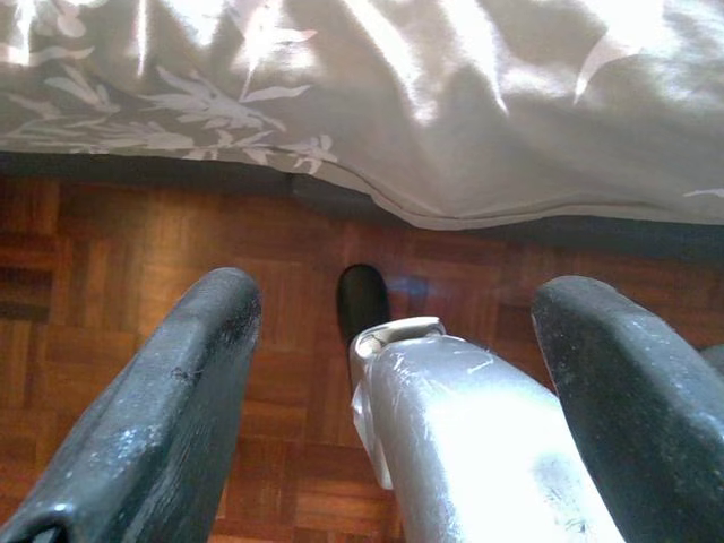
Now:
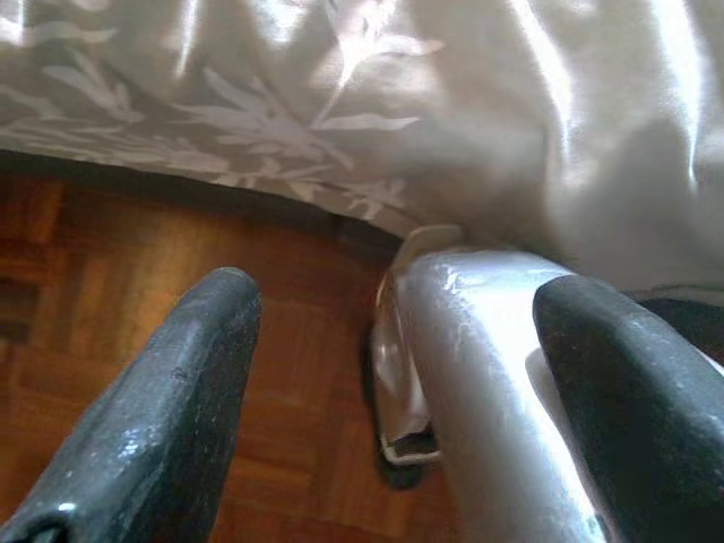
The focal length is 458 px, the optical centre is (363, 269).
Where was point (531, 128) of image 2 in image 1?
[384, 83]
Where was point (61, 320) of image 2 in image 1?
[74, 300]
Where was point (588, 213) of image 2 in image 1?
[443, 139]
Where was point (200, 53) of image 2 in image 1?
[152, 57]
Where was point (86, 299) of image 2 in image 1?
[93, 279]
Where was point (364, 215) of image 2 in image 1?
[310, 170]
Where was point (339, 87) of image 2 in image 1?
[251, 70]
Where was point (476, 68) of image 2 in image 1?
[338, 46]
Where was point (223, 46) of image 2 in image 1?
[167, 51]
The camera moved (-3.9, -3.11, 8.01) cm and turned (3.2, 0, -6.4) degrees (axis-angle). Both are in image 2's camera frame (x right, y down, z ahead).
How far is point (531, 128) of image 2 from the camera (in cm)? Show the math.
Same point in image 1: (384, 83)
Lens distortion: small
With the camera's turn undone = (384, 83) rotated by (-3.2, 0, 6.4) degrees = (402, 116)
Disparity in x = 402 − 531 = -129 px
Pixels from centre = 402 − 363 = 39 px
Depth = (focal length × move right − pixels from centre × move ahead) / disparity = (458 × (-3.9) − 39 × 8.01) / (-129) = (-1786.2 − 312.39) / (-129) = -2098.59 / (-129) = 16.3 cm
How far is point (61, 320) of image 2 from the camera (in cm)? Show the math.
Same point in image 1: (74, 300)
Lens distortion: small
With the camera's turn undone = (74, 300) rotated by (-3.2, 0, 6.4) degrees = (70, 293)
Disparity in y = 293 − 320 = -27 px
Pixels from centre = 293 − 269 = 24 px
Depth = (focal length × move down − pixels from centre × move ahead) / disparity = (458 × (-3.11) − 24 × 8.01) / (-27) = (-1424.38 − 192.24) / (-27) = -1616.62 / (-27) = 59.9 cm
